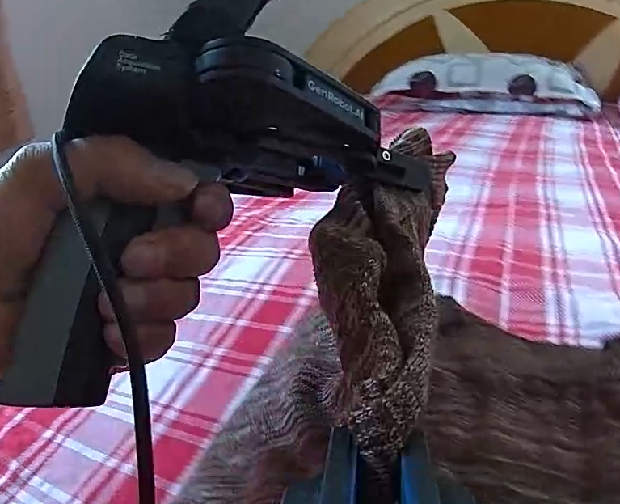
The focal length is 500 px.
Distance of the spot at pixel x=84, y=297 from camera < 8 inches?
Yep
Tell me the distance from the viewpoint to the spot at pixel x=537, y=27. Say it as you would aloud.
Fifty-five inches
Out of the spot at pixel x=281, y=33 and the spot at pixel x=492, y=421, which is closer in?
The spot at pixel x=492, y=421
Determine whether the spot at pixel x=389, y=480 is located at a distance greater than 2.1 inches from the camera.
Yep
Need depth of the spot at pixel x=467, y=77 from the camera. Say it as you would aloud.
Fifty inches
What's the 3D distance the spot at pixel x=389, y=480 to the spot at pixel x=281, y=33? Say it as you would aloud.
Seventy-nine inches
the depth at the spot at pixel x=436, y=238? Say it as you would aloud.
Twenty inches
